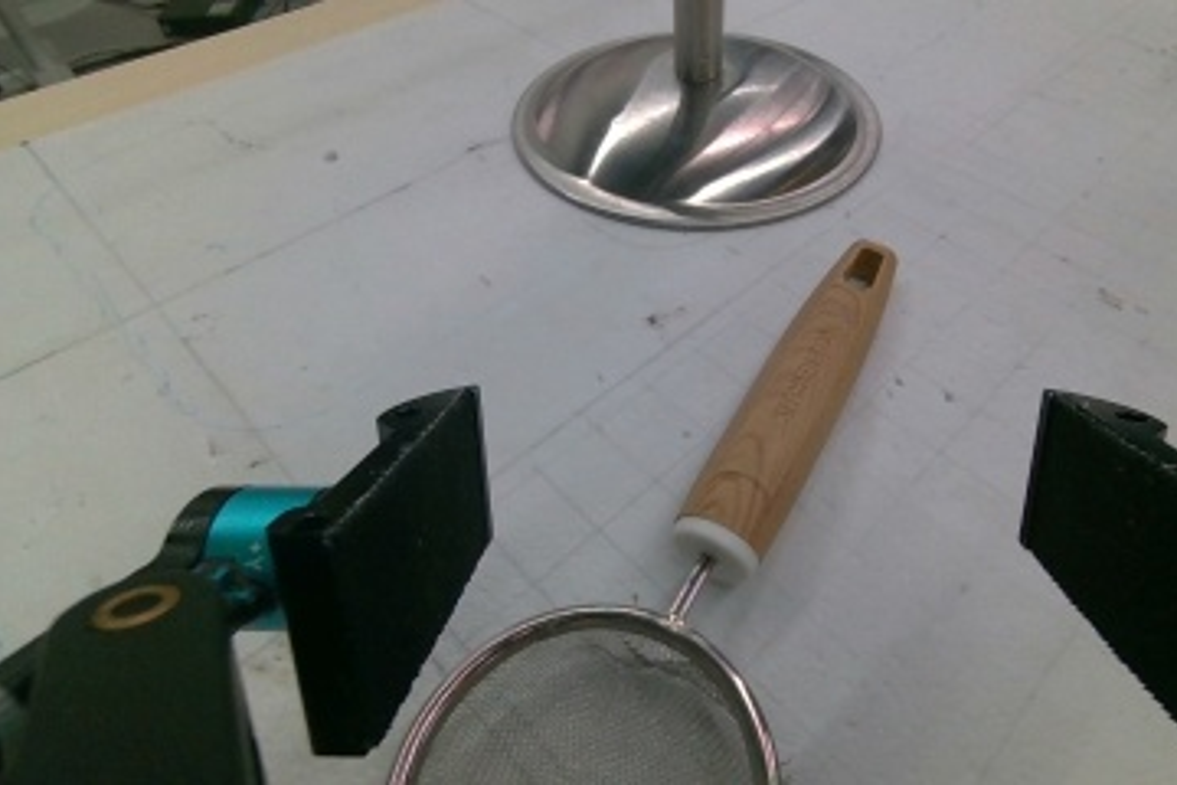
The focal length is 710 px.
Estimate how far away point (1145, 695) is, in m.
0.150
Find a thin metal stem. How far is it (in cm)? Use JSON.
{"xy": [698, 40], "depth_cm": 26.4}
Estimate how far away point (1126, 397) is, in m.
0.203
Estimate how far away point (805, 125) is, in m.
0.277
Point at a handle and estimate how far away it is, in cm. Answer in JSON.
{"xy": [750, 482], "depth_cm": 15.9}
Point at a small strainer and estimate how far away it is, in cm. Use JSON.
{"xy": [603, 695], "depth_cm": 14.8}
